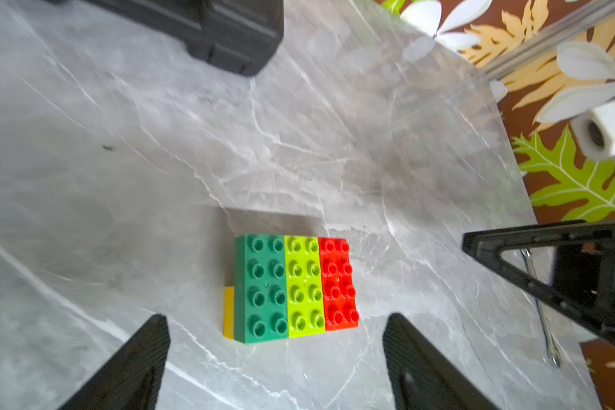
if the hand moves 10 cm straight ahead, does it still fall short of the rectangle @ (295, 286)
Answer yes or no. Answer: no
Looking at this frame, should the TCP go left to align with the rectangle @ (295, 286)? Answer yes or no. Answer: no
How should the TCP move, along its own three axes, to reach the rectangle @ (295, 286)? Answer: right by 1.4 cm / down by 6.8 cm / forward by 8.0 cm
